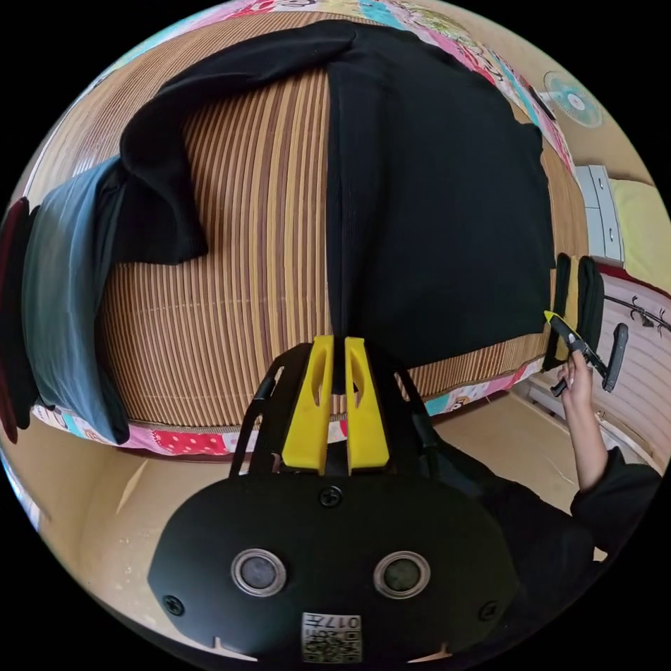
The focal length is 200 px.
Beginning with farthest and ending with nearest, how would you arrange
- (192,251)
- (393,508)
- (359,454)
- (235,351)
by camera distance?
(235,351) > (192,251) > (359,454) > (393,508)

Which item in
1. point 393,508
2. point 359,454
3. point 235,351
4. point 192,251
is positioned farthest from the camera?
point 235,351

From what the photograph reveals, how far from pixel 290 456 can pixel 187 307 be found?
0.562 ft

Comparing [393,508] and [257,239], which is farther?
[257,239]

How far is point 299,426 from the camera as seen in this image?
70 millimetres

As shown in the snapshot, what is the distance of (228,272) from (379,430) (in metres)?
0.168

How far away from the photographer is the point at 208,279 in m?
0.153

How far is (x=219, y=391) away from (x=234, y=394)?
0.056ft

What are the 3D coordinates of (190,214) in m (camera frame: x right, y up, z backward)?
(-0.122, 0.102, -0.122)

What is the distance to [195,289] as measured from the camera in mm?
153

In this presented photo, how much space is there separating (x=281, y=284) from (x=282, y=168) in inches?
4.15

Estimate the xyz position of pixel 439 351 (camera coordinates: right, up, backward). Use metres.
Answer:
(0.128, -0.019, -0.225)

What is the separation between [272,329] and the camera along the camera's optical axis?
0.181m

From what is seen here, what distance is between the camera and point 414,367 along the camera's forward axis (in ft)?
0.735

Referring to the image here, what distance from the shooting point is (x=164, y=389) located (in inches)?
6.89

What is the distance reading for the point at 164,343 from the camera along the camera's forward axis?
162 mm

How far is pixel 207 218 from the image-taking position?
0.445 ft

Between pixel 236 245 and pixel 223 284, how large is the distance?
0.037 meters

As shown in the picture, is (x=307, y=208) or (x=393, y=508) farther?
(x=307, y=208)

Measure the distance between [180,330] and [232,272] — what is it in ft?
0.265

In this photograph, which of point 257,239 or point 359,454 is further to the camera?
point 257,239

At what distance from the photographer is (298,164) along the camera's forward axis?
0.439 feet

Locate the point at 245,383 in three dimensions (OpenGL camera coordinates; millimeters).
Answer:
(-94, -50, -193)
